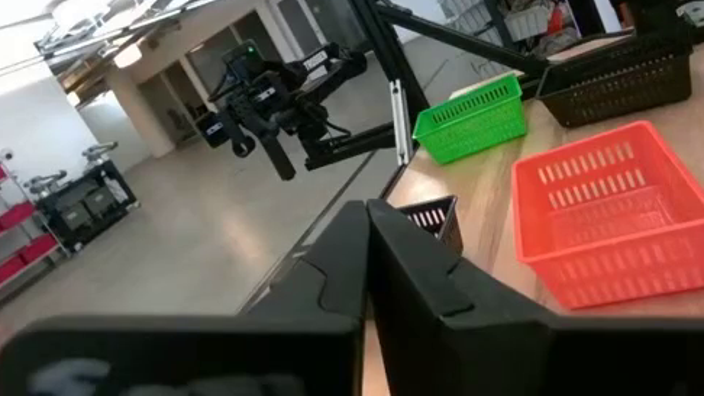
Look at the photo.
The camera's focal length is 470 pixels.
Query: Camera-to-orange basket @ column 616, row 212 range?
Result: It's about 0.375 m away.
Query: Please check if the green basket @ column 478, row 121's width goes beyond 0.3 m. (yes/no)
Result: No
